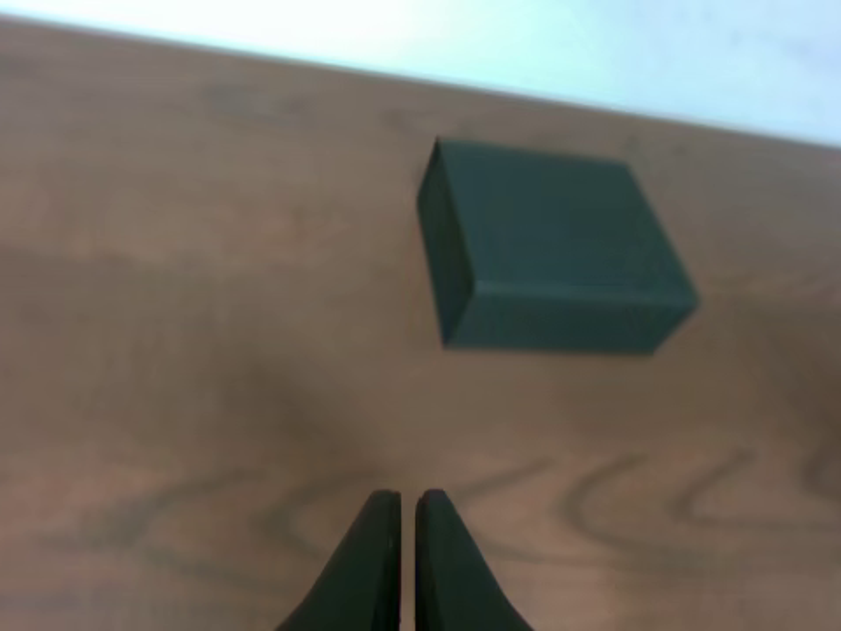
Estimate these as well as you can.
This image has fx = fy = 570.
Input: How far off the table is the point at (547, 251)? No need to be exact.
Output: roughly 3 in
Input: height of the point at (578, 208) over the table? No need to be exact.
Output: roughly 3 in
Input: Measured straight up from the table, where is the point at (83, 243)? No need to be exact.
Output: roughly 0 in
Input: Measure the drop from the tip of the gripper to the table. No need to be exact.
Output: roughly 11 in
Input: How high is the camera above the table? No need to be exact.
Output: roughly 14 in
